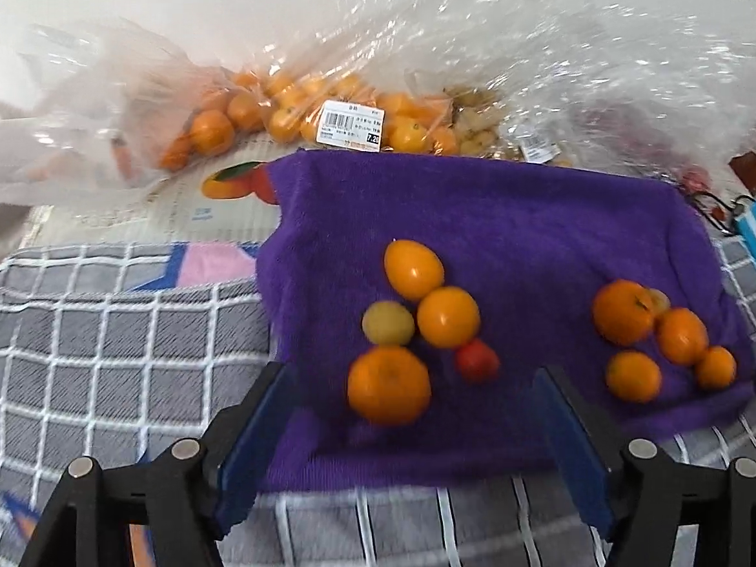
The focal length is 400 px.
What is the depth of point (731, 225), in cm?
34.8
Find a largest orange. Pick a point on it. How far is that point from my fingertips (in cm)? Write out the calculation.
Where the fingertips would meet: at (412, 369), depth ≈ 13.1 cm
Largest orange: at (389, 383), depth ≈ 18.4 cm
Forward = object depth − fingertip depth = 18.4 − 13.1 = 5.3 cm
Right of the fingertips ≈ -1.1 cm
Down from the fingertips ≈ 2.1 cm
Total distance = √(forward² + right² + down²) = √(5.3² + (-1.1)² + 2.1²) = 5.8 cm
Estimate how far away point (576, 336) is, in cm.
24.7
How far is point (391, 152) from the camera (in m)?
0.28
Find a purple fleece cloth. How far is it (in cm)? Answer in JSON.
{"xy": [529, 238], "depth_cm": 29.1}
